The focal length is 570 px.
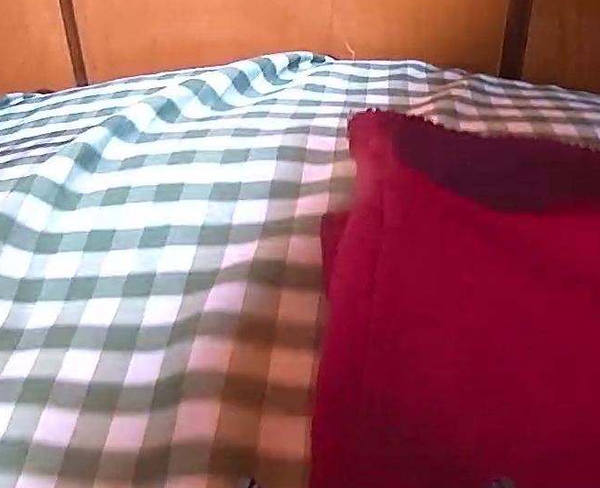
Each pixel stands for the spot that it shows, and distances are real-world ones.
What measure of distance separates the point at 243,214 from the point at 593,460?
181mm

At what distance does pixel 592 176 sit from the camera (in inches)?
8.51

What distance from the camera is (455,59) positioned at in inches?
18.15

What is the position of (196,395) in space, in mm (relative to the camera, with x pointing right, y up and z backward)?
(-35, -48, -179)

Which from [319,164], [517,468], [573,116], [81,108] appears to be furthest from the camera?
[81,108]

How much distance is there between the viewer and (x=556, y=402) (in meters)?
0.134

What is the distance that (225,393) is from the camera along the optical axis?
17.9 centimetres

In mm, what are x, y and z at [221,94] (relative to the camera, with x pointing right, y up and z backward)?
(-53, 100, -366)

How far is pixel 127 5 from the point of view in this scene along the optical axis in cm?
46.3

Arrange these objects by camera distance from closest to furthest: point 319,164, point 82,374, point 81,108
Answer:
point 82,374 → point 319,164 → point 81,108

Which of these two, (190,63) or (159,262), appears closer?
(159,262)

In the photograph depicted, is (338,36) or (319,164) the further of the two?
(338,36)

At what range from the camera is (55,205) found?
0.274m

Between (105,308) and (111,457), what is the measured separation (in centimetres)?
7.3

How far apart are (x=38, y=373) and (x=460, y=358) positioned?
0.514 feet

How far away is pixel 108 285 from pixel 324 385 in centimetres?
13.3

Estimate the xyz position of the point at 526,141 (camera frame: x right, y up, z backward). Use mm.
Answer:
(94, 47, -226)

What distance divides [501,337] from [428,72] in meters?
0.315

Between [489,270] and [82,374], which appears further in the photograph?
[82,374]

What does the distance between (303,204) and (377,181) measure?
57 mm

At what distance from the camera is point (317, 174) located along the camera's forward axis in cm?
27.5

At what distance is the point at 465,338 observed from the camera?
0.150 meters

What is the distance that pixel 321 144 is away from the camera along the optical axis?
29.9 centimetres
